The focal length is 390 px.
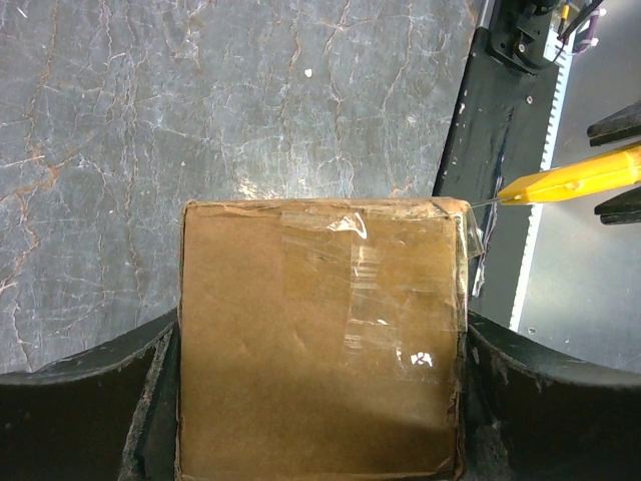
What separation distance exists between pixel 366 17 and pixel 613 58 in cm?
33.5

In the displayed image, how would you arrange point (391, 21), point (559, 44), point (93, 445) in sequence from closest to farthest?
point (93, 445) < point (391, 21) < point (559, 44)

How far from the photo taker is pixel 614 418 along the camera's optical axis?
50 millimetres

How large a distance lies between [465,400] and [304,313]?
0.144 ft

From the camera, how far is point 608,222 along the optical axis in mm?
98

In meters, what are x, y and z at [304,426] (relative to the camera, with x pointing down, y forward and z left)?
(0.044, 0.092, 0.005)

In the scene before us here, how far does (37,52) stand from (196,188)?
0.469 feet

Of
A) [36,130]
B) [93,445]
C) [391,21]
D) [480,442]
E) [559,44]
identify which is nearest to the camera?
[93,445]

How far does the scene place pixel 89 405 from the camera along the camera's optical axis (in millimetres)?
63

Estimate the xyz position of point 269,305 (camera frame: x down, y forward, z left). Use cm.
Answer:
(1.5, 9.4, 1.3)

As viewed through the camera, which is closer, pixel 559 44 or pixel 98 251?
pixel 98 251

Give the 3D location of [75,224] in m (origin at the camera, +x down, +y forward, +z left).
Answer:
(-0.012, 0.276, 0.178)

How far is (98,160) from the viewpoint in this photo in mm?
284

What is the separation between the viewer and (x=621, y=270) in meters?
0.459

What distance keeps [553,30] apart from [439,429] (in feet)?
1.691

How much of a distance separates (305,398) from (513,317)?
365mm

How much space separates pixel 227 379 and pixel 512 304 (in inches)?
14.75

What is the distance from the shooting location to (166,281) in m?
0.294

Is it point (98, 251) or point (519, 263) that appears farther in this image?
point (519, 263)

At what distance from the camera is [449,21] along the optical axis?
0.402 metres

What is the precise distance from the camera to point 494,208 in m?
0.400

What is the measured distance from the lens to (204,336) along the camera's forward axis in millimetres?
93

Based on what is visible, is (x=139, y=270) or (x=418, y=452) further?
(x=139, y=270)
